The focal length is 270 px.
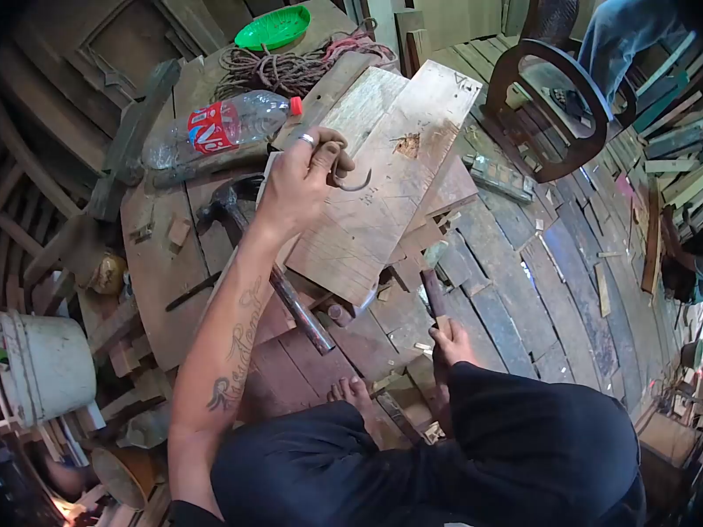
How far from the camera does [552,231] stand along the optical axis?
1022 millimetres

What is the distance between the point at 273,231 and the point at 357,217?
14.1cm

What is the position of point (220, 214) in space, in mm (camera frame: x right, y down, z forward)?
(-205, -78, 384)

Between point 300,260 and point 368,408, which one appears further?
point 368,408

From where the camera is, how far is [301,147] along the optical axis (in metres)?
0.26

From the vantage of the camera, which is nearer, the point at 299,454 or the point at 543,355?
the point at 299,454

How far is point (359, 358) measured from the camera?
101.8 centimetres

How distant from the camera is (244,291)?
9.67 inches

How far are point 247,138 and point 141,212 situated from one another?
27.4 centimetres

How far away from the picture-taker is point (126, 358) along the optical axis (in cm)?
48.1

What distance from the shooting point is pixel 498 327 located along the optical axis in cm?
100.1

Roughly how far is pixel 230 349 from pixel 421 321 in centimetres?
91.9

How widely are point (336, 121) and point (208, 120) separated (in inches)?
8.39

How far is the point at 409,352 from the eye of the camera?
3.392 ft

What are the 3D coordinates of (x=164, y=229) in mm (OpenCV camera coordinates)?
(-350, -65, 416)

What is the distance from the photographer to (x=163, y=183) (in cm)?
42.3

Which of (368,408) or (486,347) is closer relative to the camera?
(368,408)

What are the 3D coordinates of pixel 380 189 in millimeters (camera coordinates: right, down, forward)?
(40, -105, 372)

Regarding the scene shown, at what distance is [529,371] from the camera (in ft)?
3.20

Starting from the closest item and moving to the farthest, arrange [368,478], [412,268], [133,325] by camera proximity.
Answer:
[368,478] → [133,325] → [412,268]

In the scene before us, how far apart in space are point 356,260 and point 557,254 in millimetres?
1159

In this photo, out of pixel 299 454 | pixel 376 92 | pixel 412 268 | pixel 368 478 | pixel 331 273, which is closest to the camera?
pixel 299 454

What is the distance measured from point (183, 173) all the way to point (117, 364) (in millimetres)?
533
